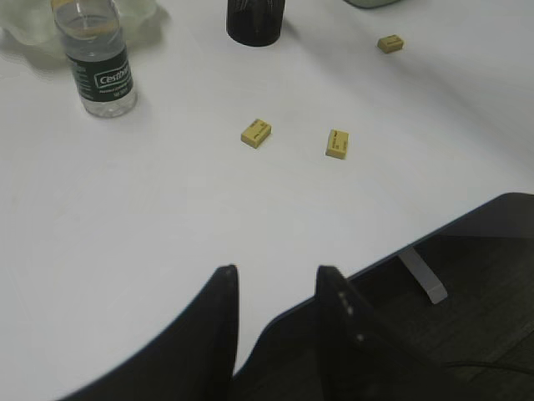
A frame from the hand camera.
How far off are the gripper fingertips from the bottle at 93,43 (inches)? Round it. Leave out the unit.
14

